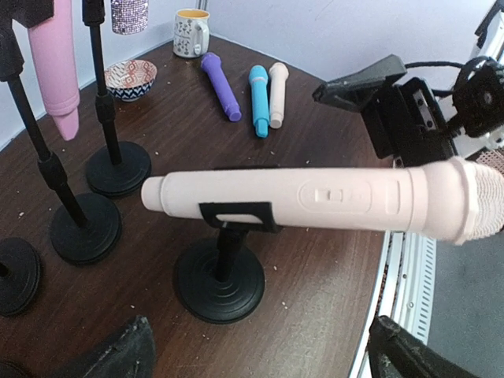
1. which way from the gripper is the pink microphone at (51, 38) in the image, left or right?
left
2. Horizontally in the image, is the close stand at (219, 275) on the left or the right of the pink microphone?
right
3. In the image, should the close stand at (219, 275) move up or down to reach the pink microphone?
up
4. The pink microphone doesn't move, so does the close stand at (219, 275) have to travel farther from the camera or closer to the camera to get to it?
closer
